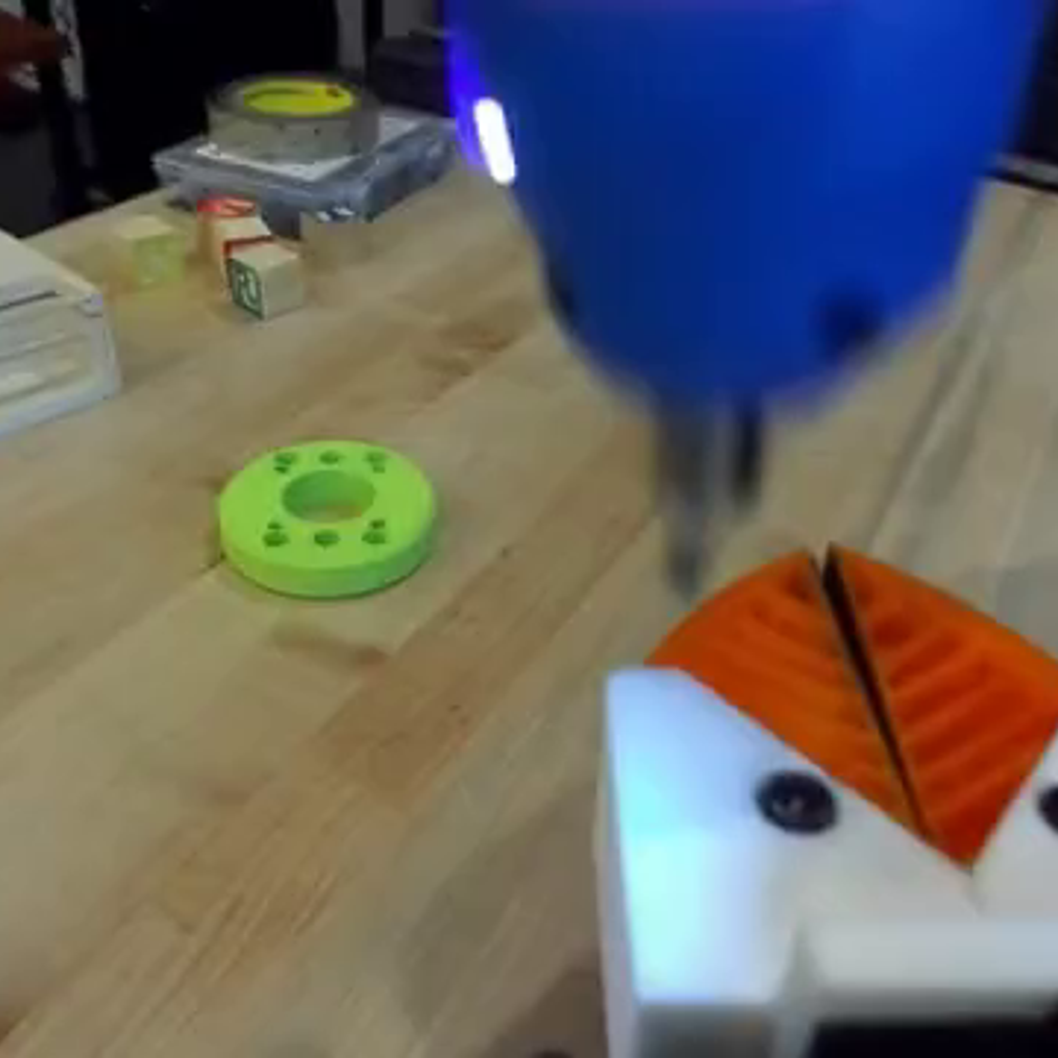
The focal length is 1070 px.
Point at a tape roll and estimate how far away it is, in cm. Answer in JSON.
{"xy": [283, 119], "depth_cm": 69.1}
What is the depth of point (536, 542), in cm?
45.8
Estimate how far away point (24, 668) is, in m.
0.378
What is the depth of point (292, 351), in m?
0.574
